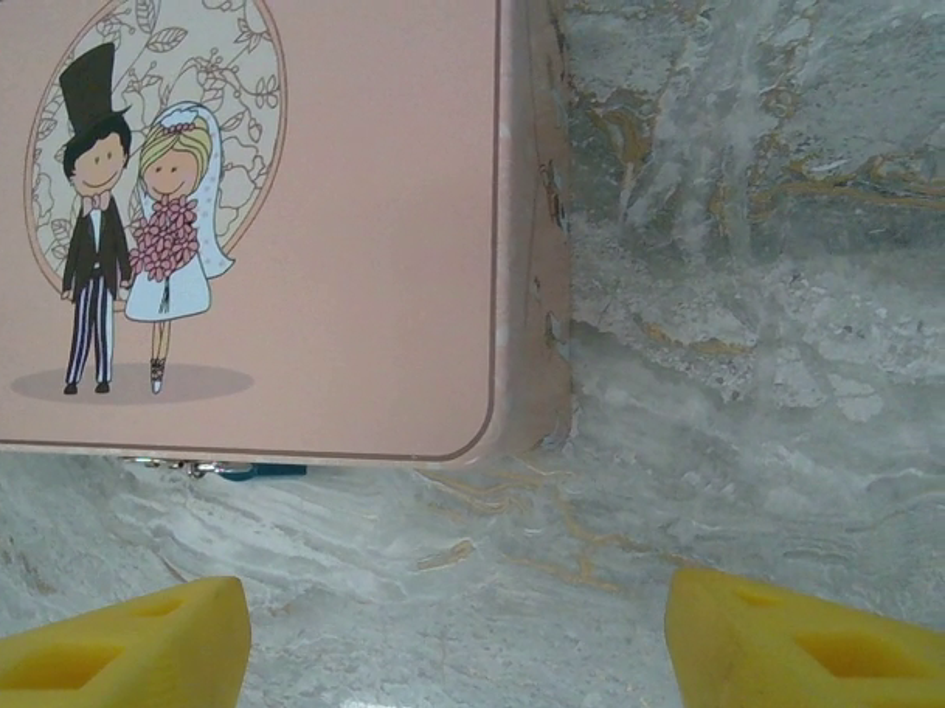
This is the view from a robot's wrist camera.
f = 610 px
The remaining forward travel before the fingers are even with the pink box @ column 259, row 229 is 107 mm.
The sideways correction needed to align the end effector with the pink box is 57 mm left.
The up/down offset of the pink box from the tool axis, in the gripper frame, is 33 mm up.
